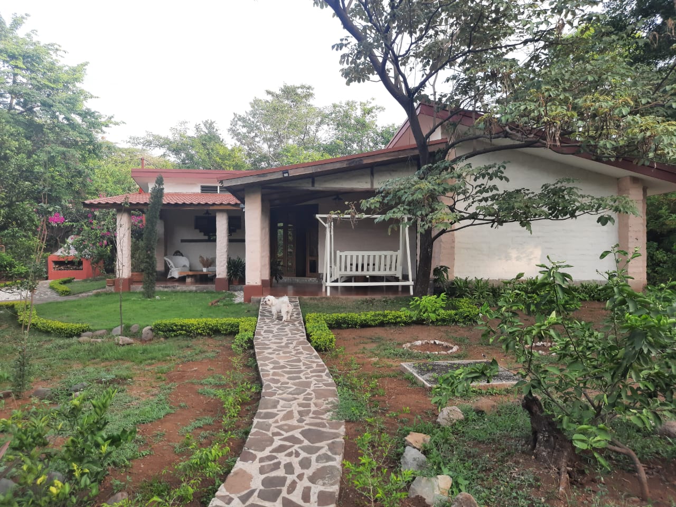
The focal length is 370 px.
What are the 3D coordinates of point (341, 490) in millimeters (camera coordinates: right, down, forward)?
(25, 1712, 2633)

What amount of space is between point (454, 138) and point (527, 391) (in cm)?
853

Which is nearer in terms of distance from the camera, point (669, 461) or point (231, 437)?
point (669, 461)

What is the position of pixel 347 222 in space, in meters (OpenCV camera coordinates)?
(0.31, -1.05, 12.18)

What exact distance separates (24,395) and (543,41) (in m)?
10.7

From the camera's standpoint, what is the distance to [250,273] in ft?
31.4

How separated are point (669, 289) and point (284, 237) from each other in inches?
474

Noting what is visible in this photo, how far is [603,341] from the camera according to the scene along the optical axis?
2418 mm

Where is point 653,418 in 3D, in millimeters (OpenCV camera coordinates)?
(1723, 900, 1996)

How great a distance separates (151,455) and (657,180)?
11.8 metres

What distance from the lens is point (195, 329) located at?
7.24 meters

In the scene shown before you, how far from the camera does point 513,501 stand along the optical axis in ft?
7.69

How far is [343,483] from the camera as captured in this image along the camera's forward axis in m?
2.70

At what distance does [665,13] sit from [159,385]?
14.8 metres

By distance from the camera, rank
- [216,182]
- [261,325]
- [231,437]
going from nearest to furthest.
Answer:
[231,437] → [261,325] → [216,182]

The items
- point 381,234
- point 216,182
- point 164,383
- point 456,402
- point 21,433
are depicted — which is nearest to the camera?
point 21,433

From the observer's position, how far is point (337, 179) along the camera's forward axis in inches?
378

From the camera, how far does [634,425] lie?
10.3 feet

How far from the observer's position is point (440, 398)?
268cm

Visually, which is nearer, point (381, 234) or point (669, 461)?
point (669, 461)

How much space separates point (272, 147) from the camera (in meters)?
31.5

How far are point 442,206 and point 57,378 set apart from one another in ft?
22.2
